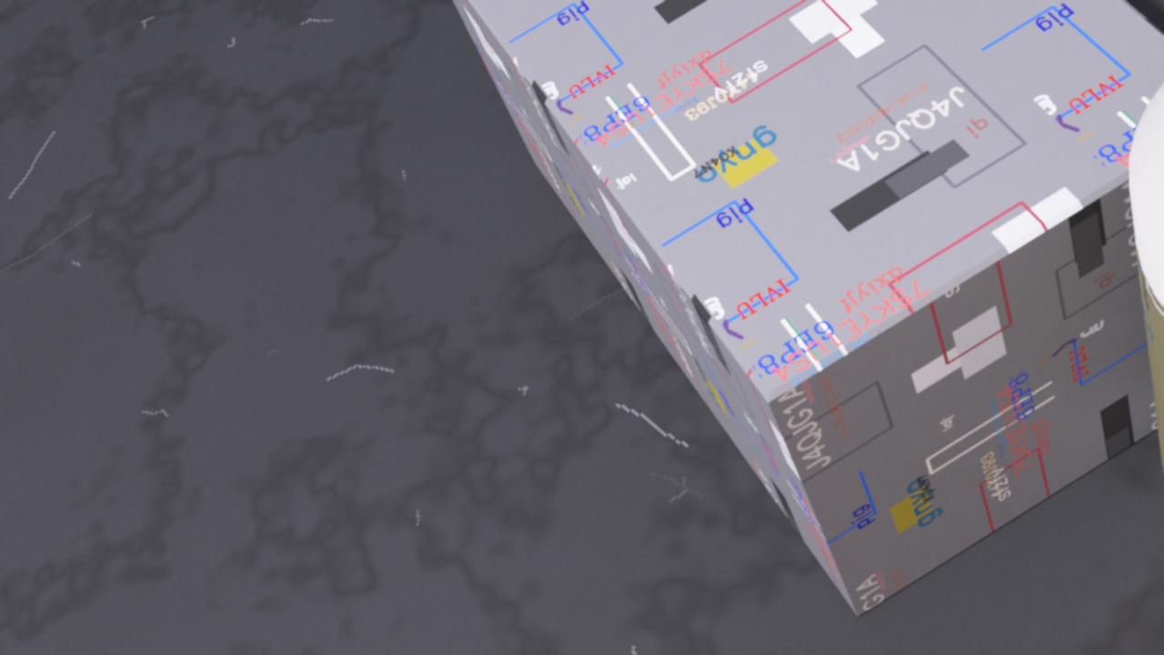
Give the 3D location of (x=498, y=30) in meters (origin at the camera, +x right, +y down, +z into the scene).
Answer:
(-0.014, -0.050, 0.309)

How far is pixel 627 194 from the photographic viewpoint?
0.914ft

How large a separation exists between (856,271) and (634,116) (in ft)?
0.164

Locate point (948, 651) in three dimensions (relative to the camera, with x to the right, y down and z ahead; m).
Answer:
(0.058, 0.052, 0.292)

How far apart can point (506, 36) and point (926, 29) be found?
0.234 feet

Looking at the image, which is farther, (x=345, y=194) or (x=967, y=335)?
(x=345, y=194)

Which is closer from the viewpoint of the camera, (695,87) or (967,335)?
(967,335)

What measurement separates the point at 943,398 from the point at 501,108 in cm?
15.6

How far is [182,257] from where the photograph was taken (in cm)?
39.9

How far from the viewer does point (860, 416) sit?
262mm

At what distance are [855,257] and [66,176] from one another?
0.766 feet

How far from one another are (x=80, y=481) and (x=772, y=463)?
0.511 feet

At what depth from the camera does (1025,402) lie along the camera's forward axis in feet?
0.914

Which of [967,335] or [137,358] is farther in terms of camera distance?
[137,358]

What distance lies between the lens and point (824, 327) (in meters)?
0.253

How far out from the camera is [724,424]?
0.324 meters

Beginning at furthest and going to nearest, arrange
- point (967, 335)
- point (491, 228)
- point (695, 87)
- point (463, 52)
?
1. point (463, 52)
2. point (491, 228)
3. point (695, 87)
4. point (967, 335)

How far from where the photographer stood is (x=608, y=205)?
0.295 meters

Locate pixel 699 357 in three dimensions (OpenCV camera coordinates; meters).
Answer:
(0.019, 0.005, 0.298)

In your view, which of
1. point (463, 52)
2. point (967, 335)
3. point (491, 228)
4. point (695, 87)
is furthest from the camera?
point (463, 52)

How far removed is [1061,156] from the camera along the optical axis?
0.845 ft

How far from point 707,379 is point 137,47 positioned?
0.207 metres

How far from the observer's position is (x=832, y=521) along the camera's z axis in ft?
0.908
